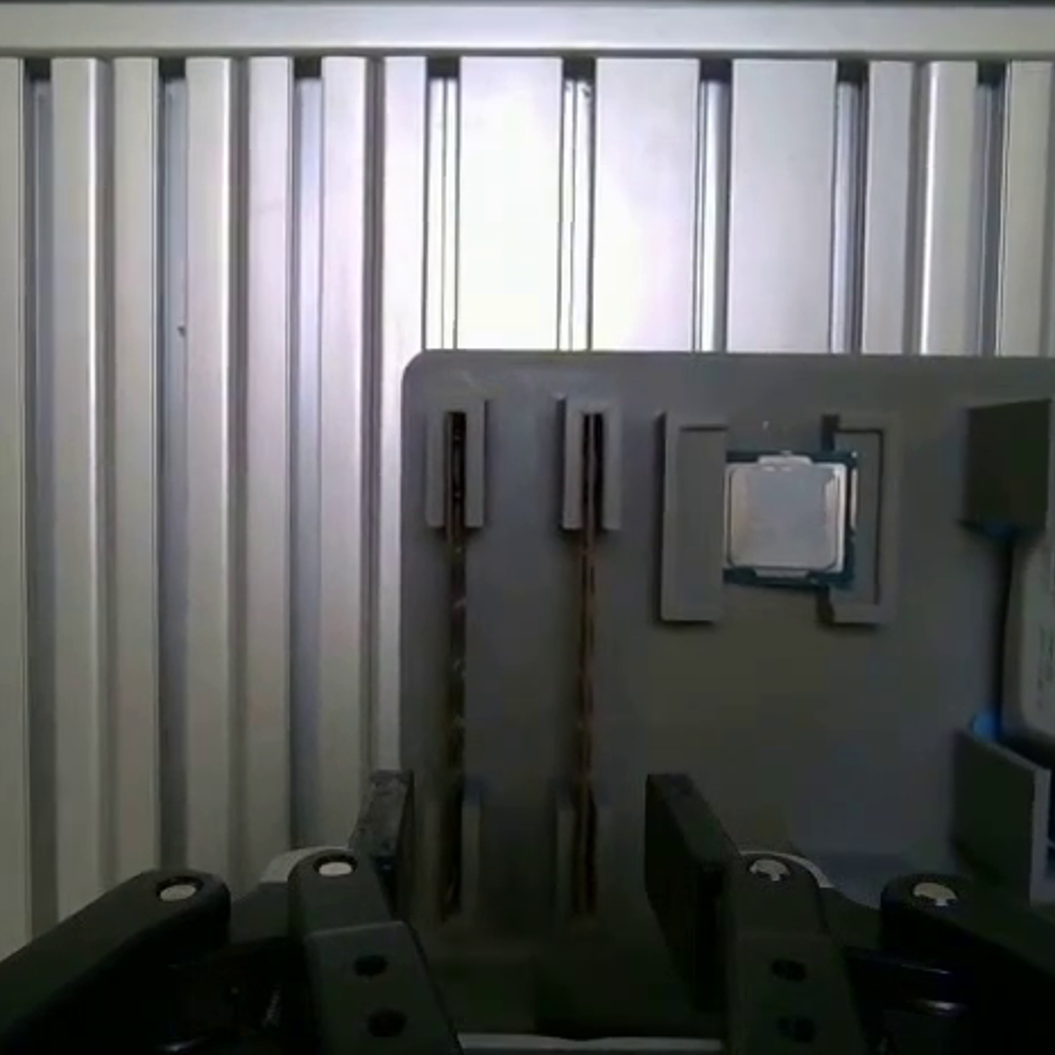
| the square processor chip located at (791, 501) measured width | 0.034m |
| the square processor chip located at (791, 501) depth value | 0.245m |
